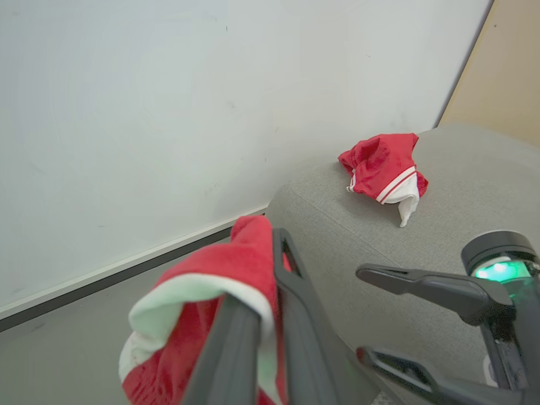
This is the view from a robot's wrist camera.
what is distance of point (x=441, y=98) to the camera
148.0cm
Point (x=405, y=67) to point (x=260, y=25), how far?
73.3cm
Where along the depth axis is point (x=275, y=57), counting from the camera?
69.7cm
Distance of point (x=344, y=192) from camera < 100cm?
yes
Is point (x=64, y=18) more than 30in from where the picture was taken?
no
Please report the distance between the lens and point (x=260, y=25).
63.0cm
